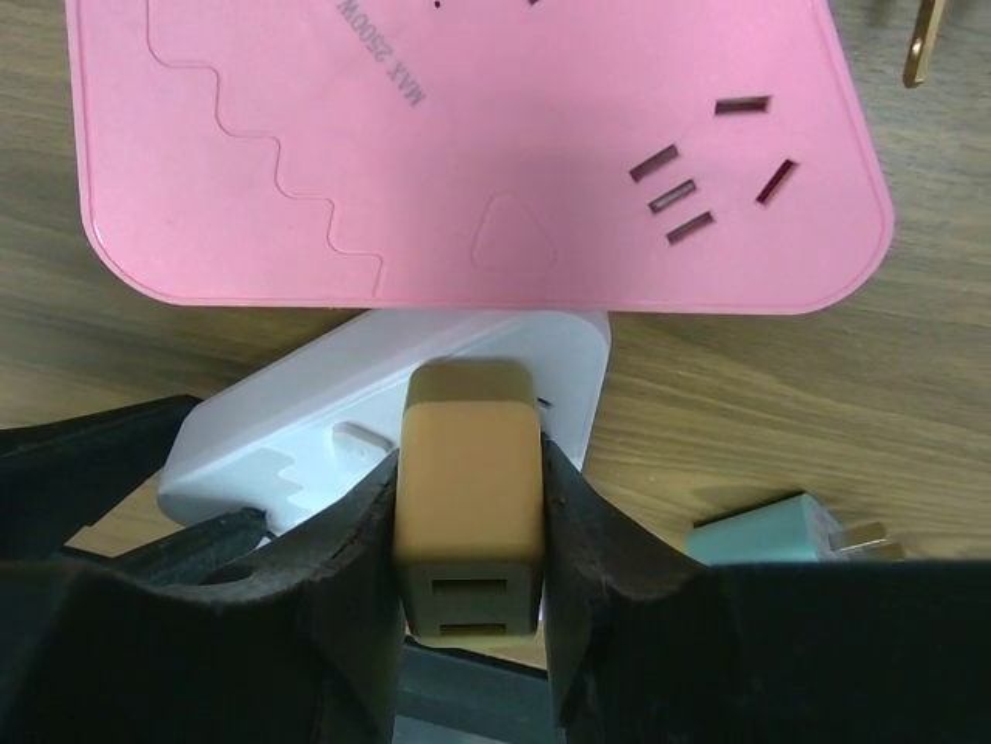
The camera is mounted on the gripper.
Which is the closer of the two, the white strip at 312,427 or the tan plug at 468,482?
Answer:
tan plug
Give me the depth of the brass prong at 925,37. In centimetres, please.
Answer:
10.2
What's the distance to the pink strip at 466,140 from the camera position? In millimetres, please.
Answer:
90
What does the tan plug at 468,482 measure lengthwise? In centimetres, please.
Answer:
5.6
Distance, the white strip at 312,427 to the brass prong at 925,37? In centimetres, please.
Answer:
14.3
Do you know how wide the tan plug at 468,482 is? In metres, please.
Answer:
0.026
